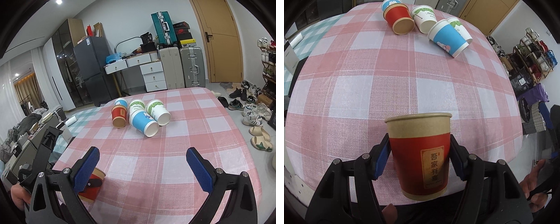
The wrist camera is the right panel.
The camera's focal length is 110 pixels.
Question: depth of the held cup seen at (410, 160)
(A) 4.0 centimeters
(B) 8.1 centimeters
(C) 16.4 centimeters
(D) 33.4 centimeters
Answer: B

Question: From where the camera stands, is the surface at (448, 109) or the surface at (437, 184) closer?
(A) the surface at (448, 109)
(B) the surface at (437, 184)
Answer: B

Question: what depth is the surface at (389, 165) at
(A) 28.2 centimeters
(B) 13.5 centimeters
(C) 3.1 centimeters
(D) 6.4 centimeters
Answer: B

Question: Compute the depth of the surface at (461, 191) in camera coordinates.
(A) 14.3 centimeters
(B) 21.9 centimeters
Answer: A

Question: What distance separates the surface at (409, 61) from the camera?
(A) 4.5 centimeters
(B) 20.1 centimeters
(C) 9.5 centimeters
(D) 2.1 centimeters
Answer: B

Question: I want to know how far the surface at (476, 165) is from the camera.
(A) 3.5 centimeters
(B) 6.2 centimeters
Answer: B

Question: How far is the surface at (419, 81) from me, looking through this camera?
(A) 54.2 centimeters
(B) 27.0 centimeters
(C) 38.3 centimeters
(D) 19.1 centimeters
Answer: D

